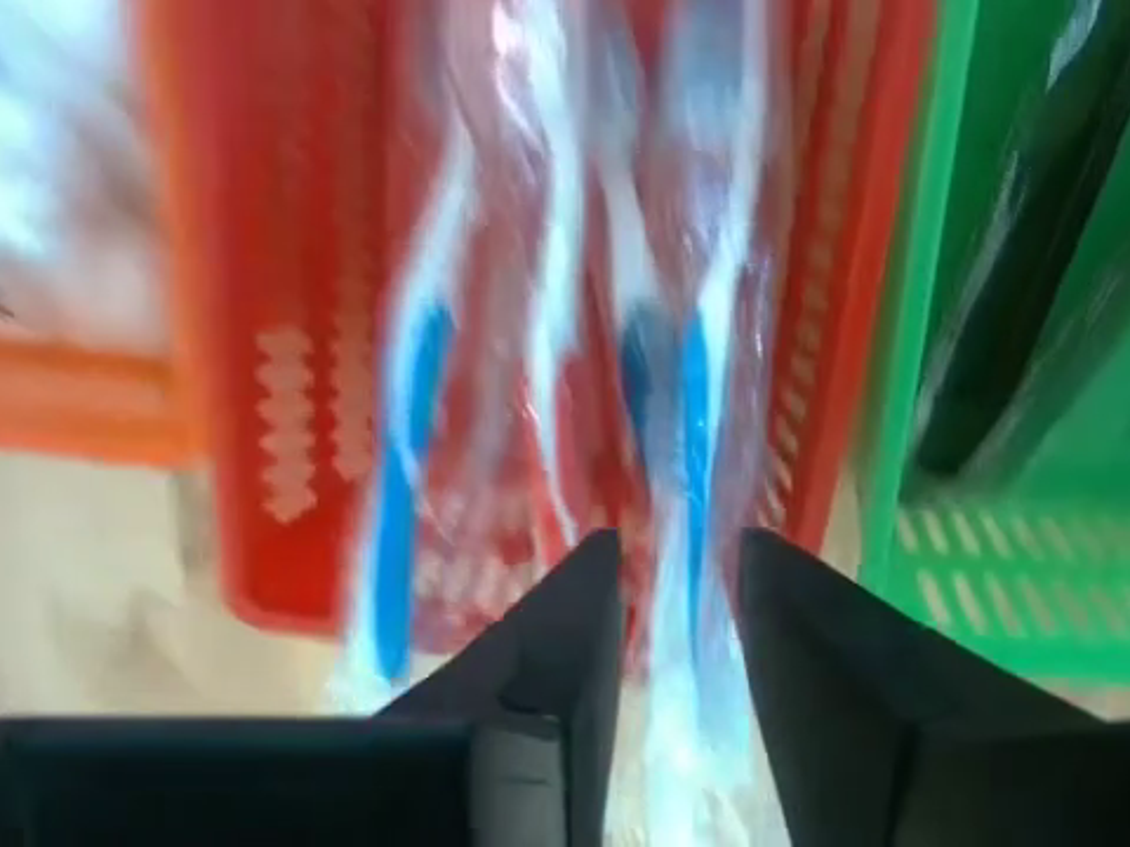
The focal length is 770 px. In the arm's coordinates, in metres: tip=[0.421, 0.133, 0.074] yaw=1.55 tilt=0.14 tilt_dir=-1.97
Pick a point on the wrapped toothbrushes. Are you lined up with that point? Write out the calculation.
Wrapped toothbrushes: at (653, 354)
Where the gripper would land: (698, 501)
Error right in the picture ≈ -0.009 m
Error up in the picture ≈ 0.023 m
Picture right, in the arm's axes = (cos(yaw), sin(yaw)) = (cos(1.55), sin(1.55)) = (0.021, 1.000)
Picture up, in the arm's axes = (-sin(yaw), cos(yaw)) = (-1.000, 0.021)
Move = error right * picture right + error up * picture up = -0.009 * (0.021, 1.000) + 0.023 * (-1.000, 0.021) = (-0.023, -0.009) m
Goal = tip + move = (0.421, 0.133) + (-0.023, -0.009) = (0.398, 0.124) m
Length of the move = sqrt((-0.023)^2 + (-0.009)^2) = 0.025 m
Lined up (within 0.02 m)? 0.025 >= 0.02, so no
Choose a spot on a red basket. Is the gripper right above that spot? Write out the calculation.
Red basket: at (278, 448)
Where the gripper would land: (698, 501)
Error right in the picture ≈ -0.083 m
Error up in the picture ≈ 0.003 m
Picture right, in the arm's axes = (cos(yaw), sin(yaw)) = (cos(1.55), sin(1.55)) = (0.021, 1.000)
Picture up, in the arm's axes = (-sin(yaw), cos(yaw)) = (-1.000, 0.021)
Move = error right * picture right + error up * picture up = -0.083 * (0.021, 1.000) + 0.003 * (-1.000, 0.021) = (-0.005, -0.083) m
Goal = tip + move = (0.421, 0.133) + (-0.005, -0.083) = (0.416, 0.050) m
Length of the move = sqrt((-0.005)^2 + (-0.083)^2) = 0.083 m
Lined up (within 0.02 m)? 0.083 >= 0.02, so no
